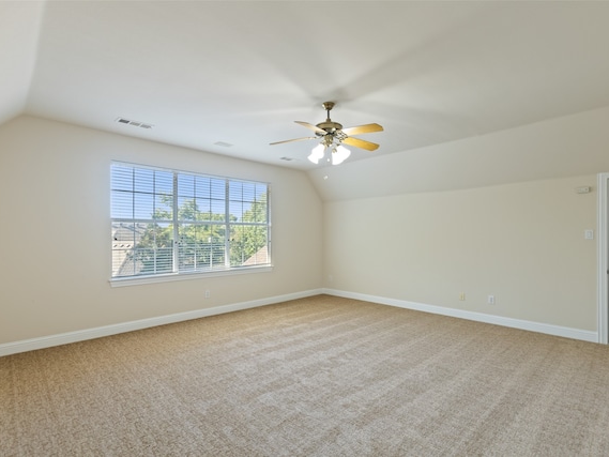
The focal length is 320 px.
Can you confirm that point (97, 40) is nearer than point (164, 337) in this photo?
Yes

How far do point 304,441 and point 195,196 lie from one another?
13.4 ft

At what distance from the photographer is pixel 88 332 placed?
4.17 meters

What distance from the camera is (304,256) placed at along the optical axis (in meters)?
6.95

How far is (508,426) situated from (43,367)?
425 centimetres

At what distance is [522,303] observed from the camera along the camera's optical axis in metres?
4.69

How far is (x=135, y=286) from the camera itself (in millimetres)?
4589

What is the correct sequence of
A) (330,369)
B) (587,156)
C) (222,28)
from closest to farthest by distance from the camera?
(222,28)
(330,369)
(587,156)

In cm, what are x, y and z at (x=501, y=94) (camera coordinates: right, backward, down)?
(190, -313, -129)

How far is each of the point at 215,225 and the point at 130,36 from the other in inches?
140

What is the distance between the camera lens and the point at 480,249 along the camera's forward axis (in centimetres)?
512

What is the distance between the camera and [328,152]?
16.9 feet

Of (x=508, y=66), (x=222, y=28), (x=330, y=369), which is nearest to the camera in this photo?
(x=222, y=28)

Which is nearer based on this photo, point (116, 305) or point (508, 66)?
point (508, 66)

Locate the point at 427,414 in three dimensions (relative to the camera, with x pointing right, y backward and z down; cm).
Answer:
(94, -248, 142)

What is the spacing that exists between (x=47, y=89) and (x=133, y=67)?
43.5 inches

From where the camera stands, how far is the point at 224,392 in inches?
111

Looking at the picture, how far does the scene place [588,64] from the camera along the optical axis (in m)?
2.56

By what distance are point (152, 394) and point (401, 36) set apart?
344 cm

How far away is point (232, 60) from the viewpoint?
101 inches

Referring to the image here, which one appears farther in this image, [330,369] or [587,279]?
[587,279]

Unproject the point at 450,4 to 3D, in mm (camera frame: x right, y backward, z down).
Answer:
(866, -1929, -1332)

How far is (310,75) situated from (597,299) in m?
4.50
